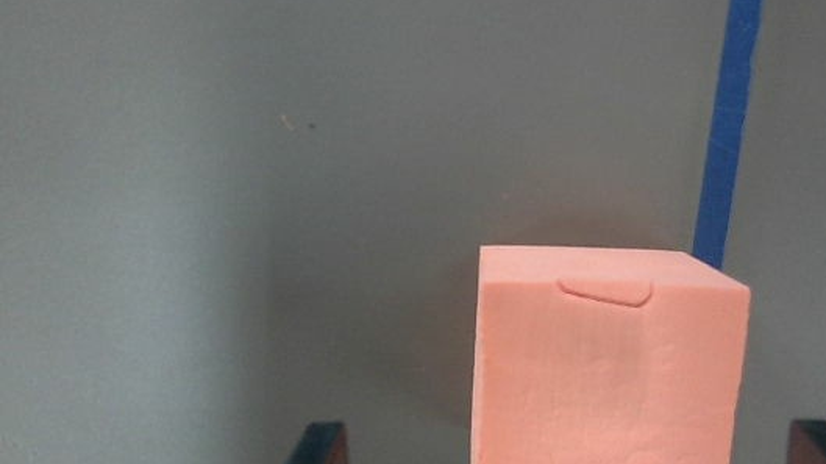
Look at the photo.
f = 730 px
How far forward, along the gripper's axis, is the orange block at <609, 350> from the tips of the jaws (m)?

0.010 metres

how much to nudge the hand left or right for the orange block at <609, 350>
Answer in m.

0.010 metres to the right

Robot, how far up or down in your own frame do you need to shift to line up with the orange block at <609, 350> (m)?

0.017 metres up

